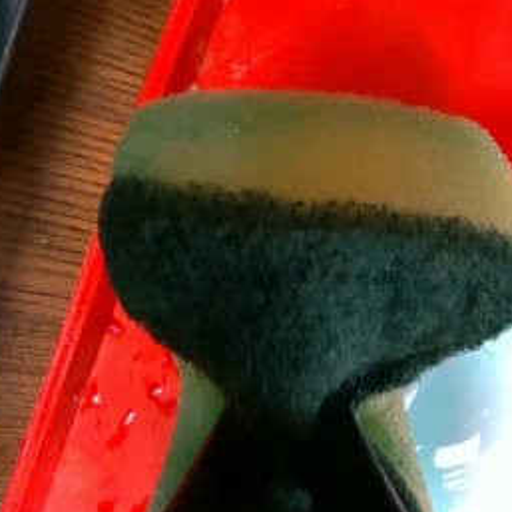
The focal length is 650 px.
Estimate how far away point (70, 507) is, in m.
0.176
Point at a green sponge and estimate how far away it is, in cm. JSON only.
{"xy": [321, 232], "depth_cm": 7.4}
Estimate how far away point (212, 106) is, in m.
0.085
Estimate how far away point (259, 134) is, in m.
0.081
